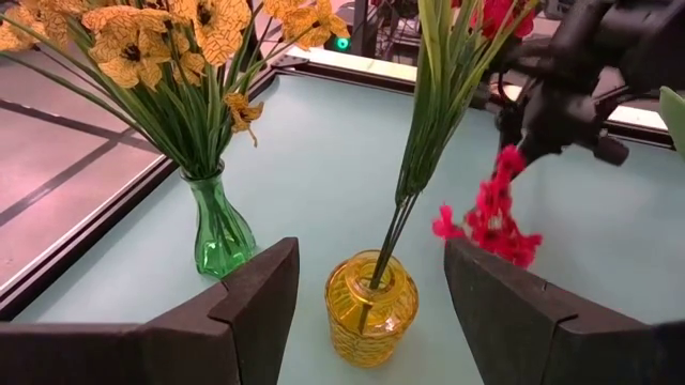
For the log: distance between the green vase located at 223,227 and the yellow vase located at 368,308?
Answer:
Approximately 165 mm
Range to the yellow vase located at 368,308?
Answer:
Approximately 241 mm
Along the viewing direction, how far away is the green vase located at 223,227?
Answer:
Approximately 328 mm
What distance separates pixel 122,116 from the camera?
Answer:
Approximately 228 mm
